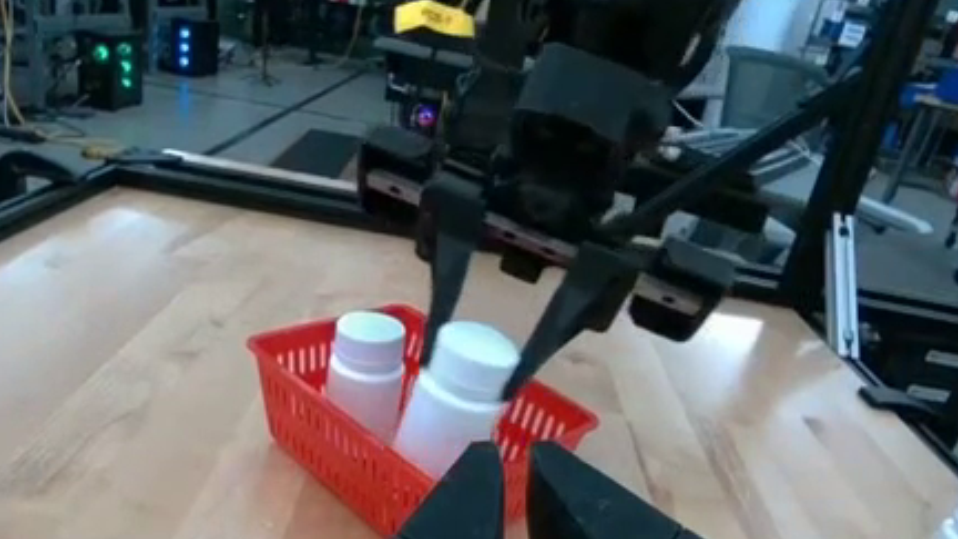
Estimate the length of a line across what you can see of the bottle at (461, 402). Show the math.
Real span: about 3.7 cm
Opposite edges: (418, 383), (497, 418)
Span in the image = sqrt((497 - 418)^2 + (418 - 383)^2) = 86 px
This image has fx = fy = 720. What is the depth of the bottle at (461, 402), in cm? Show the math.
Distance = focal length * real span / span in the image = 720 * 3.7 / 86 = 31.0 cm
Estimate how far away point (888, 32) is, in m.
0.633
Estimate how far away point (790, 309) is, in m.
0.738
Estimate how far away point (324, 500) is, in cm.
35.4
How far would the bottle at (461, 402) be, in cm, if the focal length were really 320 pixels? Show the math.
Distance = focal length * real span / span in the image = 320 * 3.7 / 86 = 13.8 cm
